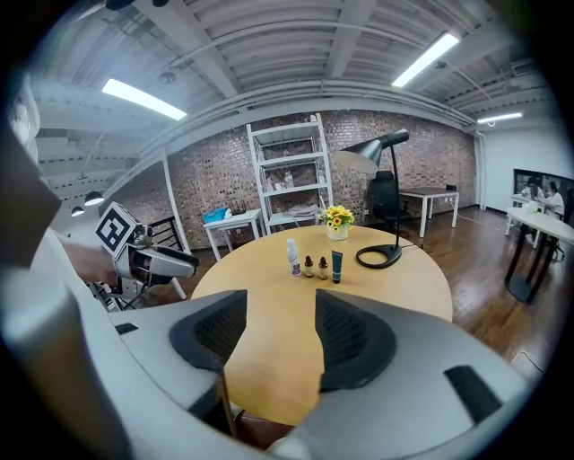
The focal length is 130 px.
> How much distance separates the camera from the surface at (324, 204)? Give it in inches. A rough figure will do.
90 in.
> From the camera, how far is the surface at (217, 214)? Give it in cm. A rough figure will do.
196 cm.
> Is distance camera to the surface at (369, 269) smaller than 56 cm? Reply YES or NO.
YES.
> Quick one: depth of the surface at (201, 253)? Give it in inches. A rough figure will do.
112 in.
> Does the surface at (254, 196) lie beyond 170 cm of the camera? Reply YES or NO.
YES.
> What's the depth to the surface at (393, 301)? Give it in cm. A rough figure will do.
28 cm.
